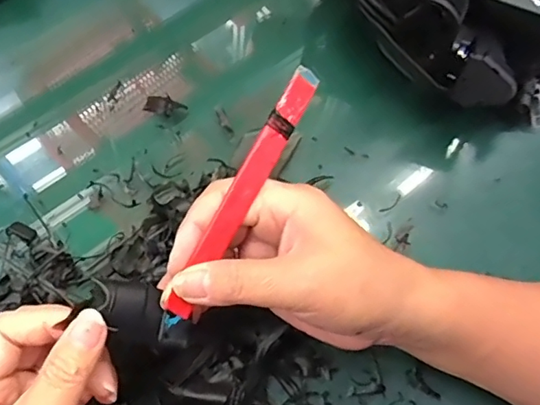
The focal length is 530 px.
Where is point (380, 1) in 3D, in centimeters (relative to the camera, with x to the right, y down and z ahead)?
(8.3, -15.1, 40.4)

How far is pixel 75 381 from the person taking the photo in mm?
226

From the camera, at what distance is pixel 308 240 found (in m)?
0.256

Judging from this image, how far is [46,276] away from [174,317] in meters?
0.136

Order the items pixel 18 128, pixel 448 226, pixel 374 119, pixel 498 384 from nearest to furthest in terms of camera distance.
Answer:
pixel 498 384
pixel 448 226
pixel 374 119
pixel 18 128

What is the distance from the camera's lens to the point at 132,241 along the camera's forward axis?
366 mm

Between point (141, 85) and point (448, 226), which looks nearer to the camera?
point (448, 226)

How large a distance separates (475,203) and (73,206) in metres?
0.305

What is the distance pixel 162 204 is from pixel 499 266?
247mm

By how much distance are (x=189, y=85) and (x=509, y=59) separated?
516mm

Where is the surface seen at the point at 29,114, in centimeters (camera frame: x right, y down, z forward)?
(-36.9, -13.5, 79.0)

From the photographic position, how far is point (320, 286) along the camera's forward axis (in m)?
0.244

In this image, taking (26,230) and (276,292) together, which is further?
(26,230)

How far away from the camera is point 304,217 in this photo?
258 millimetres

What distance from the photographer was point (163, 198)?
1.267ft

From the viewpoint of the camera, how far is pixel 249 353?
33.3cm

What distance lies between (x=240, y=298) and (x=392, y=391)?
0.515 feet

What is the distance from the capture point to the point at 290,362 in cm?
34.7

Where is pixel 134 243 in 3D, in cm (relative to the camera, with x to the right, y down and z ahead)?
(-9.5, 2.9, 36.7)

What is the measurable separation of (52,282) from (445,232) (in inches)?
11.14

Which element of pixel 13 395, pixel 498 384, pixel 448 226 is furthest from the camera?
pixel 448 226

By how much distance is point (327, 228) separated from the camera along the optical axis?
25.8cm

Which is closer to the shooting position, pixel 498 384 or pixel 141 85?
pixel 498 384
